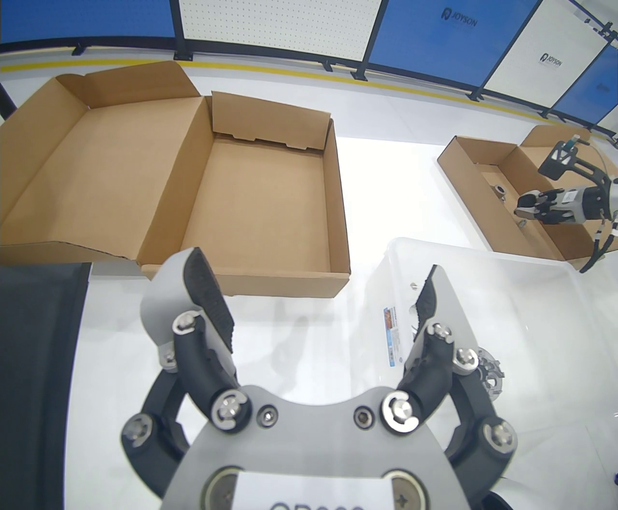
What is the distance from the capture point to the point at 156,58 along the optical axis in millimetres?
1382

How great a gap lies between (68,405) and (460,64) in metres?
2.696

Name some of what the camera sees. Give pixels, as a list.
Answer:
- clear bin [507,300]

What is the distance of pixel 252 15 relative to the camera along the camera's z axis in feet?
4.304

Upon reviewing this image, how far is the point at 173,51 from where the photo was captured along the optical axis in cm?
144.3

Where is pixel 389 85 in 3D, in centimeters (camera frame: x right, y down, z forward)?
(69.3, -137.8, 180.0)

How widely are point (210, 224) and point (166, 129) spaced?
0.155m

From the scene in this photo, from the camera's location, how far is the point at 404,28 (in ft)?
4.830

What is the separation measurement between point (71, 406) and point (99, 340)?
0.066 meters

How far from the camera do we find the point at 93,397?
0.710ft

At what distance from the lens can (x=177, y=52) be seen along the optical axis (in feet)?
4.647

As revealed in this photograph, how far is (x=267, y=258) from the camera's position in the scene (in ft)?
1.071

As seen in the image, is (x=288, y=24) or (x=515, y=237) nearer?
(x=515, y=237)

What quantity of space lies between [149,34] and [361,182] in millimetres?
1863

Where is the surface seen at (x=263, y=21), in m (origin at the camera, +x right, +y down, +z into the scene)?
(-0.249, -1.460, 1.348)

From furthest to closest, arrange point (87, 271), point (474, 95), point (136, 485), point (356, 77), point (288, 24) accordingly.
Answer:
point (474, 95), point (356, 77), point (288, 24), point (87, 271), point (136, 485)

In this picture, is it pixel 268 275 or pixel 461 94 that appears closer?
pixel 268 275

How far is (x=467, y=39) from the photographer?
154.5 cm
